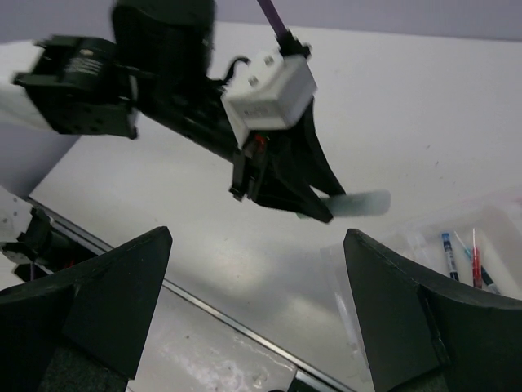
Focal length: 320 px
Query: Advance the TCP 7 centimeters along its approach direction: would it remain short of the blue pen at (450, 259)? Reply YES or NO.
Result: YES
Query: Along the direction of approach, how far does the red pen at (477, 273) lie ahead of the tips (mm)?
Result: It's 109 millimeters.
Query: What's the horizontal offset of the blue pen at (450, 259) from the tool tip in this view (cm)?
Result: Roughly 25.8 centimeters to the right for the blue pen at (450, 259).
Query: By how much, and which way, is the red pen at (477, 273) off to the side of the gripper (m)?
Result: Around 0.280 meters to the right.
